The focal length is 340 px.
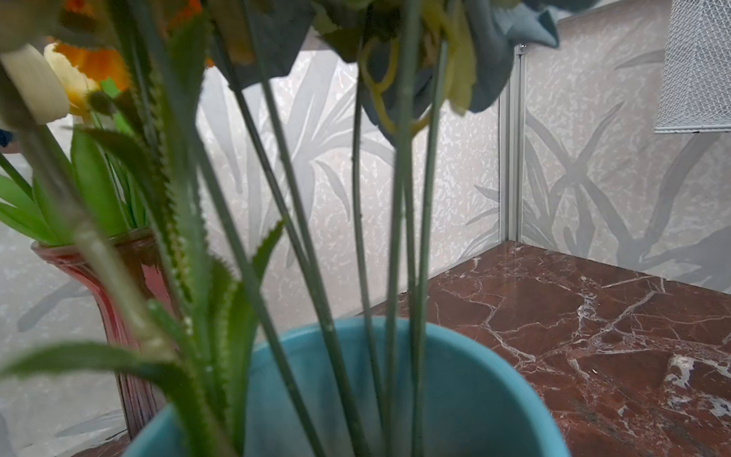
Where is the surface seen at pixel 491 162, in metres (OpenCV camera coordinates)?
(0.253, -0.121, 0.687)

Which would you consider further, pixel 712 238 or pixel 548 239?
pixel 548 239

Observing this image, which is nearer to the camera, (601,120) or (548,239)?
(601,120)

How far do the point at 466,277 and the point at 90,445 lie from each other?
52.8cm

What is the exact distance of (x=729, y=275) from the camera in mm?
458

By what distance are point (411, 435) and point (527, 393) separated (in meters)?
0.03

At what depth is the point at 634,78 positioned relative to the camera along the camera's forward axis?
51.2cm

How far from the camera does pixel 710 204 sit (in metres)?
0.46

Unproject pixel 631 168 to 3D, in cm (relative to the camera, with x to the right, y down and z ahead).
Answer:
(41.9, -8.7, 53.5)

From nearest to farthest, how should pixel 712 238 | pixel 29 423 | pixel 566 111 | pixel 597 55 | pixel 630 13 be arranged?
pixel 29 423
pixel 712 238
pixel 630 13
pixel 597 55
pixel 566 111

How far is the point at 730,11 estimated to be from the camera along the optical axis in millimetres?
368

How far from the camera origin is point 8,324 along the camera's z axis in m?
0.34

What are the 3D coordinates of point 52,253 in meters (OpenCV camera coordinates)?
(-0.204, 0.016, 0.225)

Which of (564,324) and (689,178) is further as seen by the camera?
(689,178)

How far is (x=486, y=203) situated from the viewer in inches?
27.57

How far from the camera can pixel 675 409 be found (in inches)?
11.16

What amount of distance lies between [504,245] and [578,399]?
375 mm

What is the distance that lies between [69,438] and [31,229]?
0.945ft

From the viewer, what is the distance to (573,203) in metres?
0.62

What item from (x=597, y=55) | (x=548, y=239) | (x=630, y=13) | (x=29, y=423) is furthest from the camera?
(x=548, y=239)

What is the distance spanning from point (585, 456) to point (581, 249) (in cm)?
45.1

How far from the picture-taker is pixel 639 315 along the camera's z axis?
40.7cm

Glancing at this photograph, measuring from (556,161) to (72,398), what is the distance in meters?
0.78
